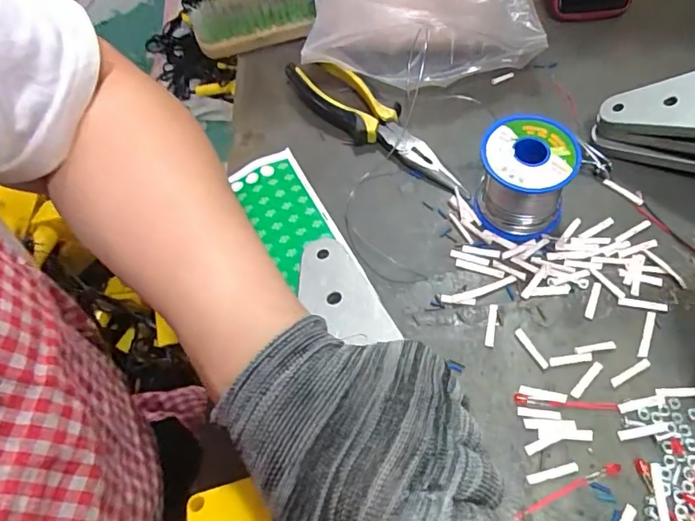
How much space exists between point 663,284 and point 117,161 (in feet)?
1.129

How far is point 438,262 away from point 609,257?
12.3cm

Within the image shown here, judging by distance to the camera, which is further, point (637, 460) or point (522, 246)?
point (522, 246)

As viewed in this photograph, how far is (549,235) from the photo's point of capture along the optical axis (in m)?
0.346

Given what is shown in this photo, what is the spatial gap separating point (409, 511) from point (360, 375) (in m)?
0.059

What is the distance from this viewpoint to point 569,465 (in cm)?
27.5

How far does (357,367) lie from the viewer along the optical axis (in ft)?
0.754

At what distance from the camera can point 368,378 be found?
223 mm

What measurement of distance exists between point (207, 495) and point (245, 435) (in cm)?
4.7

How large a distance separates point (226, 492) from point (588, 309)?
237 millimetres

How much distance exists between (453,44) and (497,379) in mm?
281

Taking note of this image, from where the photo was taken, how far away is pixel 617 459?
0.273 metres

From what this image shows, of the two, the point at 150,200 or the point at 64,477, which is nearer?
the point at 64,477

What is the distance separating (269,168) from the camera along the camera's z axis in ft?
1.355

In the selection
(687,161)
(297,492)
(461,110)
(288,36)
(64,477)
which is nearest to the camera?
(297,492)

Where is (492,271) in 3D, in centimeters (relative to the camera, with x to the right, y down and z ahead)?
(10.4, 0.8, 34.3)

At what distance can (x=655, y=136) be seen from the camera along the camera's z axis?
0.338 m

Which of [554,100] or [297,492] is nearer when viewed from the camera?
[297,492]

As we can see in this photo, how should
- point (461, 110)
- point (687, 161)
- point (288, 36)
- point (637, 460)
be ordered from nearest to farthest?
point (637, 460) < point (687, 161) < point (461, 110) < point (288, 36)

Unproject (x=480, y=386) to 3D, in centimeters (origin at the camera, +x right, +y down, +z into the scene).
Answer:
(8.4, 7.8, 30.6)

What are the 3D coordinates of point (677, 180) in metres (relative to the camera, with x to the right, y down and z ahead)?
(0.264, -0.064, 0.359)

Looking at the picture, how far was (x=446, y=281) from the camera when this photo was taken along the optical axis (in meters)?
0.344

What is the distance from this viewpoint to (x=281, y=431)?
0.220 metres
